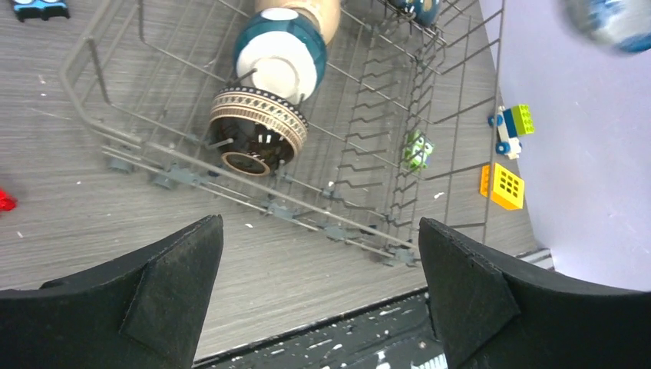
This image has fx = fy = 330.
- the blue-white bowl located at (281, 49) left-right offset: Left by 45 millimetres.
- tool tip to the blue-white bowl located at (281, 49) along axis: 260 millimetres.
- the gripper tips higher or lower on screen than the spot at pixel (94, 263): Higher.
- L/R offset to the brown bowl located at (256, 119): Left by 65 millimetres.
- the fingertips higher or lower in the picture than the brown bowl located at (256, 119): Lower.
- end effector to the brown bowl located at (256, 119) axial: 177 millimetres.
